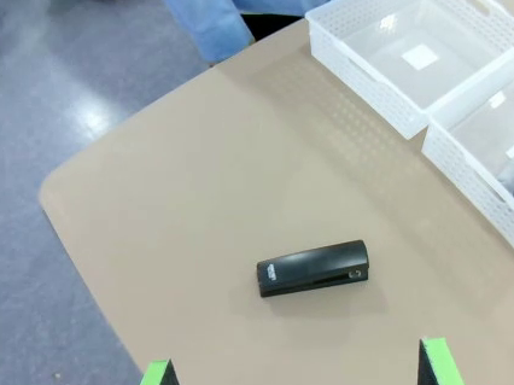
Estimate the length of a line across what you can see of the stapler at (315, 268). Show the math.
Actual size ≈ 11.4 cm
Opposite edges: (257, 281), (368, 258)
Size in pixels = √((368 - 257)² + (281 - 258)²) = 113 px
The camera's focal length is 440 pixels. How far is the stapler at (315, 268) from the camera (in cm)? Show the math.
Distance = focal length · actual size / size in pixels = 440 · 11.4 / 113 = 44.4 cm
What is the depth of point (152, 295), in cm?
47.4
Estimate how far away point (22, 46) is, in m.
1.951
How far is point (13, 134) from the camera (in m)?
1.712
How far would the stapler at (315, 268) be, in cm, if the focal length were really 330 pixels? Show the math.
Distance = focal length · actual size / size in pixels = 330 · 11.4 / 113 = 33.3 cm
